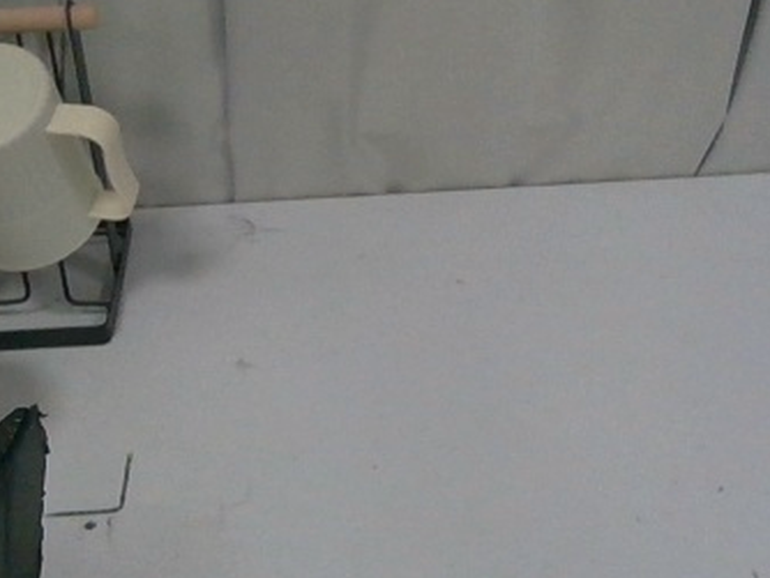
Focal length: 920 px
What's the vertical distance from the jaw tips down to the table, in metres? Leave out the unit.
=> 0.261
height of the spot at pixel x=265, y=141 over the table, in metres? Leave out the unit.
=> 0.056
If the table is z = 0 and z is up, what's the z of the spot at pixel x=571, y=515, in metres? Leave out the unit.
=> 0.000
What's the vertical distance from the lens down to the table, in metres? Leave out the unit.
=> 0.332
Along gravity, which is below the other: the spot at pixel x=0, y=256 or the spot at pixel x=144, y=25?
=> spot at pixel x=0, y=256
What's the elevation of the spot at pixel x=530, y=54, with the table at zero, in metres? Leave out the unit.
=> 0.113
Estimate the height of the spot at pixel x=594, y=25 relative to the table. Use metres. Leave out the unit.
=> 0.132
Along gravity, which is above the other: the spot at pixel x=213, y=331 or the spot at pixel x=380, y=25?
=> spot at pixel x=380, y=25
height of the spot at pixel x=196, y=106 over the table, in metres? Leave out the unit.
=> 0.087
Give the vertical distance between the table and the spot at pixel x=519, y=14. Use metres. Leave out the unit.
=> 0.142
